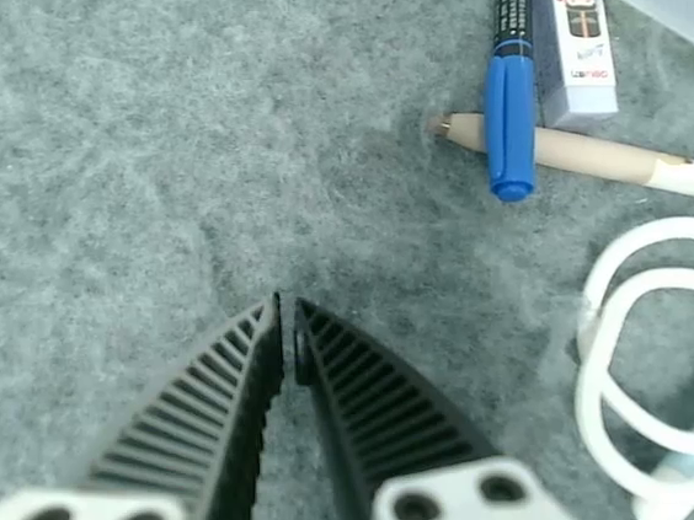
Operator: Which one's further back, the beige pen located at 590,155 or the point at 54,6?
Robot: The point at 54,6
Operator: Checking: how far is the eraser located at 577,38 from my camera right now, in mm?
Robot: Approximately 168 mm
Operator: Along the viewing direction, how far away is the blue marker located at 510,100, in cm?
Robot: Approximately 15.8 cm
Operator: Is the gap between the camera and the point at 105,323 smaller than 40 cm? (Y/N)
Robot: Y
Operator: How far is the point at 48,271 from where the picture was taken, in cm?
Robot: Approximately 16.8 cm
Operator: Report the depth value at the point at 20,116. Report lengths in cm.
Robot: Approximately 18.0 cm
